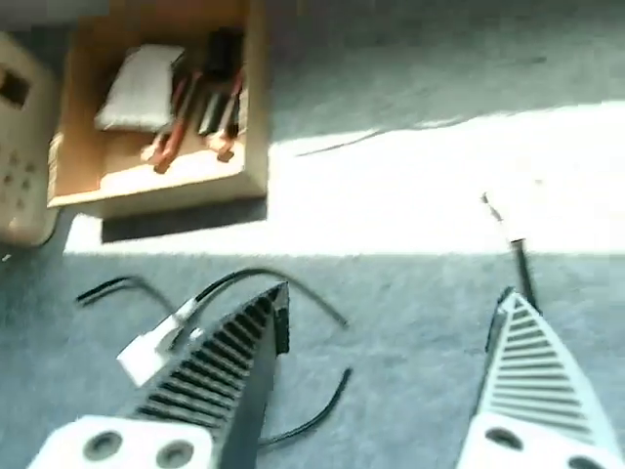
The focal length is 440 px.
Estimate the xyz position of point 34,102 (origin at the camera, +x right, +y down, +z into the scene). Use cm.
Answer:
(-22.0, -10.5, 35.1)

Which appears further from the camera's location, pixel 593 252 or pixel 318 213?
pixel 318 213

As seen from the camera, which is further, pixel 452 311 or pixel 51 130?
pixel 51 130

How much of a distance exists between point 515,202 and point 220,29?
0.832ft

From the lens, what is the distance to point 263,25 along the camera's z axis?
0.33m

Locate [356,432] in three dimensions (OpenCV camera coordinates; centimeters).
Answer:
(2.8, 12.4, 27.8)

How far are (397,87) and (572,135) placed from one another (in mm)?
116

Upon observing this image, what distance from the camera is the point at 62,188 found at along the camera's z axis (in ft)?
1.05

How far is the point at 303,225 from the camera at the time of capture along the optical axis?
0.31 metres

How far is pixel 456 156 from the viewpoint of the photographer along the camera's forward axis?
0.958ft

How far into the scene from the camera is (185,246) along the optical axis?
335 mm

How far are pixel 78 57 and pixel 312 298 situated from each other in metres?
0.26

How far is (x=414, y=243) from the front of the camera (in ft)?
0.95

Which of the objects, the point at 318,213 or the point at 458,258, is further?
the point at 318,213

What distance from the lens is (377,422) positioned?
27.6 cm

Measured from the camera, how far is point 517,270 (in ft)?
0.89

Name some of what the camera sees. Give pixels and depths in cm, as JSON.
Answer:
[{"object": "wooden box", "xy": [256, 117], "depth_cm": 30.6}, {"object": "plug", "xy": [488, 204], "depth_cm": 28.1}]

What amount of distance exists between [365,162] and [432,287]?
0.318 feet
